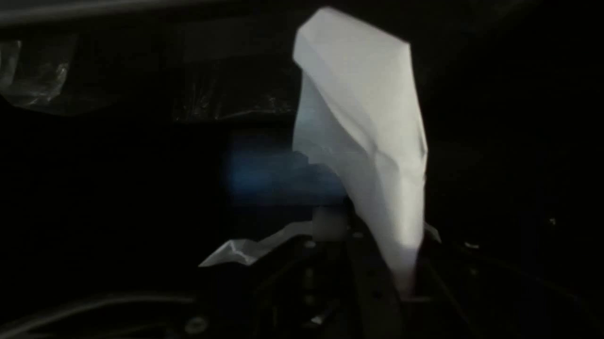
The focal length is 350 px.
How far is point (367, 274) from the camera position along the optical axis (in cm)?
9.7

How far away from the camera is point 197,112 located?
51.9 centimetres

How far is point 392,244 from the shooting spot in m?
0.12

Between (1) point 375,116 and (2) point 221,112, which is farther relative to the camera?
(2) point 221,112

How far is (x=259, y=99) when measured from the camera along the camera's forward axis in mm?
509

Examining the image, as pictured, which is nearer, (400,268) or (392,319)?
(392,319)

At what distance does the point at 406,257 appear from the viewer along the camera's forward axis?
0.379 ft

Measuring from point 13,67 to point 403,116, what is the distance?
0.31m

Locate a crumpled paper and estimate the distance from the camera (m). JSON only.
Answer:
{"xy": [373, 103], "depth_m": 0.116}

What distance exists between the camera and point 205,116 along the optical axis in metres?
0.52

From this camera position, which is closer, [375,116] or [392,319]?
[392,319]

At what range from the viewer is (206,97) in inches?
20.28

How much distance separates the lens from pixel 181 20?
12.3 cm

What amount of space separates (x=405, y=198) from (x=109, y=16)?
119mm

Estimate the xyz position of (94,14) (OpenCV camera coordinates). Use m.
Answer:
(-0.071, -0.054, 0.118)

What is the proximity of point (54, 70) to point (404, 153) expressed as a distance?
32.1 centimetres

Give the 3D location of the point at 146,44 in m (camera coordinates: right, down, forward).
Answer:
(-0.197, -0.159, 0.433)

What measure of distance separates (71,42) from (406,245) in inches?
13.25
